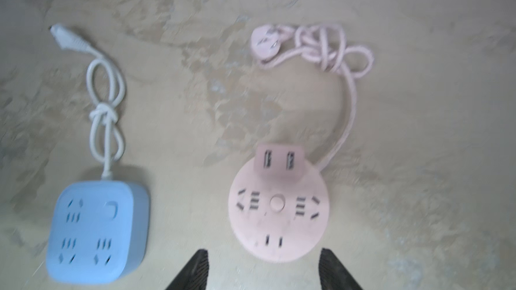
Scanning the image left to right, which of the pink round socket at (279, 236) or the blue square power strip would the arm reach last?
A) the pink round socket
B) the blue square power strip
Answer:
A) the pink round socket
An instruction says 'move ___ from the blue square power strip to reach the plug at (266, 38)' in the camera's view. Which word would make it wrong, left or right?
A) left
B) right
Answer:
A) left
Moving your eyes downward from the top of the picture, which do you hit first: the blue square power strip or the plug?
A) the plug
B) the blue square power strip
Answer:
A) the plug
